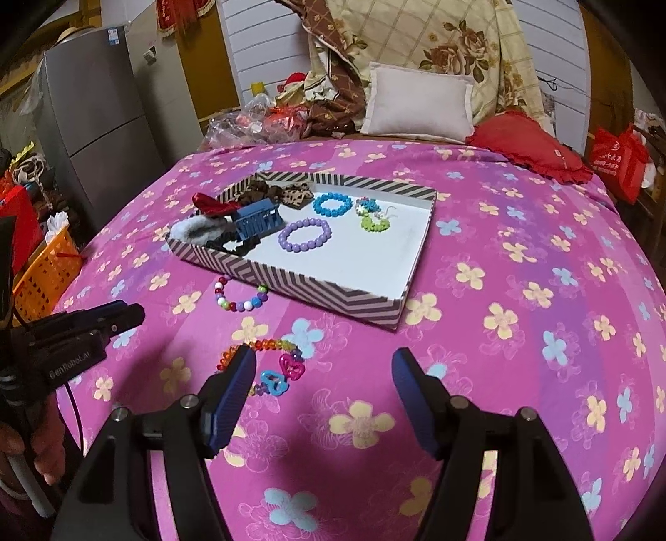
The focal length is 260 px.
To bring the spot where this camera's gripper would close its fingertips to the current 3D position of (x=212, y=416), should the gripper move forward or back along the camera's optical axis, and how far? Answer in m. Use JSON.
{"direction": "back", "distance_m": 0.061}

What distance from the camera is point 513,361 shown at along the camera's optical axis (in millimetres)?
170

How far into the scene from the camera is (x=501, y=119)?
1.784 feet

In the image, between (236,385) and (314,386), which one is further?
(314,386)

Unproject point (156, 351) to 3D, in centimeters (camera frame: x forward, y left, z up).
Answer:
(23.8, 18.7, -7.5)

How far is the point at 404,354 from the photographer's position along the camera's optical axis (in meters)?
0.104

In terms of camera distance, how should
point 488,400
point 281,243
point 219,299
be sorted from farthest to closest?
1. point 281,243
2. point 219,299
3. point 488,400

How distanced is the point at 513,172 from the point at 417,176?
27.4 centimetres

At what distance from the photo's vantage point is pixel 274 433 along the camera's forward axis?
169 mm

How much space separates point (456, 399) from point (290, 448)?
139 mm

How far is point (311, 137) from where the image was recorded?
859 mm

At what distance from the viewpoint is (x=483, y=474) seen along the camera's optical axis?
0.383 feet

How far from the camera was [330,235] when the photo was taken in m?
0.317

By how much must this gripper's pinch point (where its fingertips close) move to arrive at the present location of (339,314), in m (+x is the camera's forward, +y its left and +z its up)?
(0.110, -0.016, 0.008)

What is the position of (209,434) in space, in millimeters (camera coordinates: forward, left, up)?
(64, 35, -47)

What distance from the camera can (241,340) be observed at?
0.772ft

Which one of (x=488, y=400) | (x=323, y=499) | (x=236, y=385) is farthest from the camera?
(x=488, y=400)

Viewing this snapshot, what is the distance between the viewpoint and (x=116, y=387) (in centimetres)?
20.6

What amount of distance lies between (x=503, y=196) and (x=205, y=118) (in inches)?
60.27

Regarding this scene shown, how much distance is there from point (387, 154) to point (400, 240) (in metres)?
0.325

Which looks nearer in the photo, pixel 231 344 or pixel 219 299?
pixel 231 344

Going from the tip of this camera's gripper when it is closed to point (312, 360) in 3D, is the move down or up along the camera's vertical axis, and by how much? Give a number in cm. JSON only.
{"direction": "down", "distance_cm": 2.8}

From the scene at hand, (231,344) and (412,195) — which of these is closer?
(231,344)

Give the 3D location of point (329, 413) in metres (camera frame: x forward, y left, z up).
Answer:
(0.176, -0.006, -0.098)

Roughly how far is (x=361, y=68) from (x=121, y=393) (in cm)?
119.3

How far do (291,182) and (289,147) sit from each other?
1.118ft

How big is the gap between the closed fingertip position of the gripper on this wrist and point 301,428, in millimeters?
84
